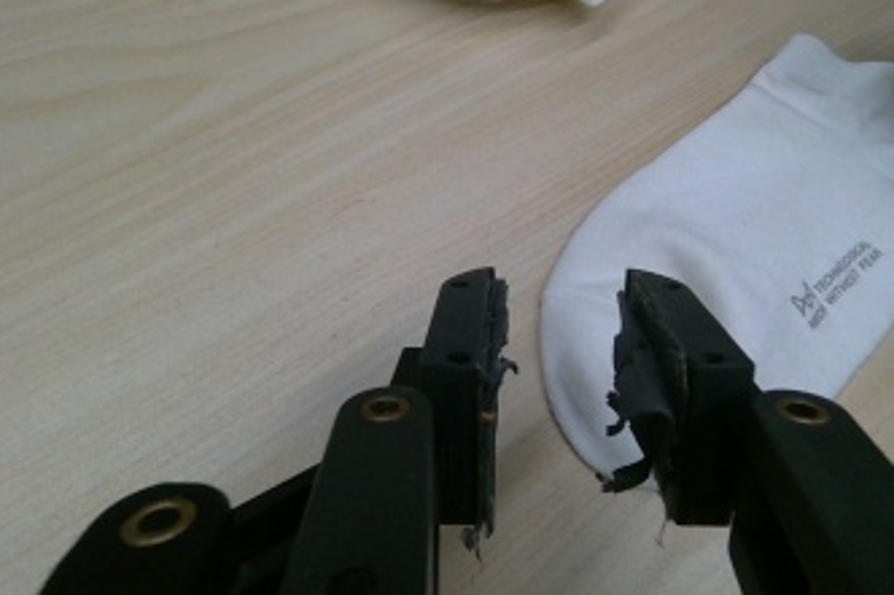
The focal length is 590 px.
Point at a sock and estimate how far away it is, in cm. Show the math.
Pixel: (803, 211)
Endpoints: (661, 160), (860, 364)
Span in pixels = √((860 − 661)² + (364 − 160)²) = 285 px
Actual span ≈ 8.0 cm
Depth = focal length × actual span / span in pixels = 590 × 8.0 / 285 = 16.6 cm
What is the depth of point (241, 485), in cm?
11.6
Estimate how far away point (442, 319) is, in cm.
8.9
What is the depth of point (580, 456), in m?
0.131
